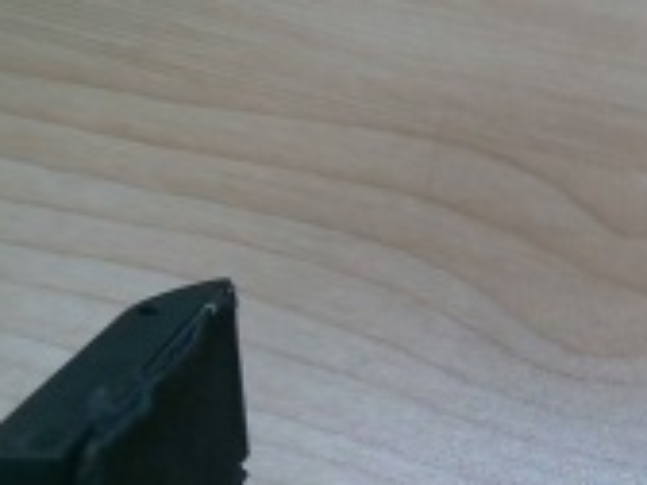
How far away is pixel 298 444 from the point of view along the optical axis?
0.439 feet

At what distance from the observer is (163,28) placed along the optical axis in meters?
0.20

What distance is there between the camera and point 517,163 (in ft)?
0.51

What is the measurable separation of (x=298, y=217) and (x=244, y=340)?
26 mm

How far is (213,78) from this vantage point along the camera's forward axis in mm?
184

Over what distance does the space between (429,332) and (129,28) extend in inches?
4.07

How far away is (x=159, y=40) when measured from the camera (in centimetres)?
19.4

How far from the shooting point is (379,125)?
0.550 feet

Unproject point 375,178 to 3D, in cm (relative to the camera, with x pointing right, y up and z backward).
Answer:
(1.0, 1.2, -16.0)

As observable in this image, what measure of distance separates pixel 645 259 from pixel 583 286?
0.01 meters

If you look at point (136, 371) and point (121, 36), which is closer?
point (136, 371)

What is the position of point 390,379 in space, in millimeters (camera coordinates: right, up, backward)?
(11, -22, -137)

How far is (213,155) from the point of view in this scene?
172 mm

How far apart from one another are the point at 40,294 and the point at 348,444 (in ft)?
0.21

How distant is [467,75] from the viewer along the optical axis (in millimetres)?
170

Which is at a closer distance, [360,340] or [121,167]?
[360,340]

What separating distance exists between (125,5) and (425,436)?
0.412 ft

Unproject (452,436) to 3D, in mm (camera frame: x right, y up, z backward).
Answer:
(20, -31, -129)

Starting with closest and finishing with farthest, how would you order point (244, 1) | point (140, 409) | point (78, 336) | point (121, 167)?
point (140, 409) → point (78, 336) → point (121, 167) → point (244, 1)

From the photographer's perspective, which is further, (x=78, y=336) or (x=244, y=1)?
(x=244, y=1)

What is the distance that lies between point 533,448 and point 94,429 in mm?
76

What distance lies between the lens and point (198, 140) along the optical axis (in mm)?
175

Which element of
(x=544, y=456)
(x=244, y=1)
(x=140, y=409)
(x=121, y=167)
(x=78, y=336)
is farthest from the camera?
(x=244, y=1)
